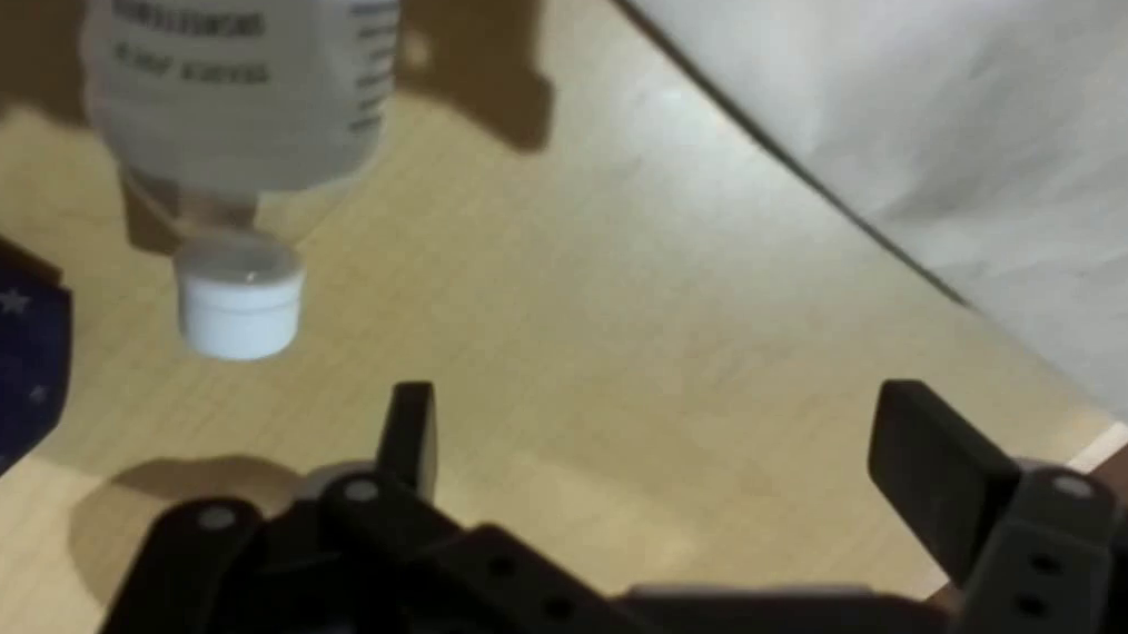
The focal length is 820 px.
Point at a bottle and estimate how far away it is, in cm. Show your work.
Pixel: (238, 43)
Edge pixels: (106, 145), (376, 145)
Size in pixels = 376 - 106 = 270 px
Physical size ~ 5.7 cm
Depth = focal length * physical size / size in pixels = 820 * 5.7 / 270 = 17.3 cm
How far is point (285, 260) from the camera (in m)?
0.21
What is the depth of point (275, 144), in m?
0.17
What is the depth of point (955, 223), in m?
0.24
